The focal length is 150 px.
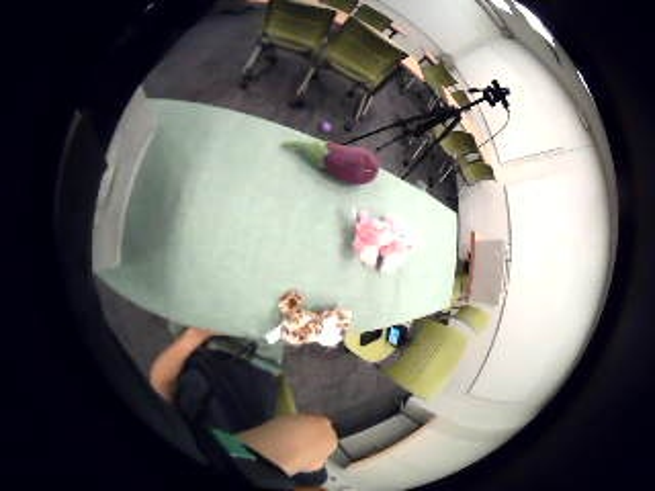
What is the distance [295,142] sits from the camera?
30.9 cm

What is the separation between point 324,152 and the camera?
29.1cm
